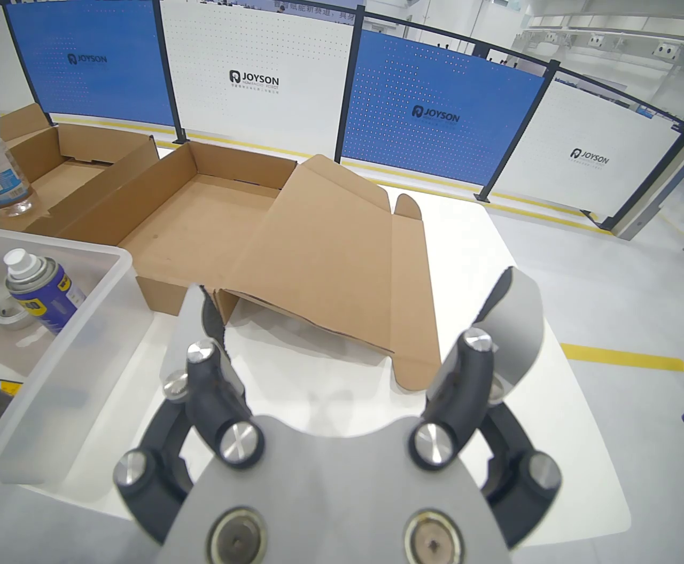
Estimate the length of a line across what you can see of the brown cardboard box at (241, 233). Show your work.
Physical span: about 48.0 cm
Opposite edges: (112, 193), (431, 293)
Apparent span = sqrt((431 - 112)^2 + (293 - 193)^2) = 334 px
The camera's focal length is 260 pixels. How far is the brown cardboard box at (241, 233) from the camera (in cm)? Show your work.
Distance = focal length * physical span / apparent span = 260 * 48.0 / 334 = 37.4 cm
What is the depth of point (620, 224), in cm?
230.3
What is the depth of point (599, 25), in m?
1.733
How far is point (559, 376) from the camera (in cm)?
32.1
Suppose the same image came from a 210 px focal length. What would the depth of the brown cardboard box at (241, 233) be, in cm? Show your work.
Distance = focal length * physical span / apparent span = 210 * 48.0 / 334 = 30.2 cm
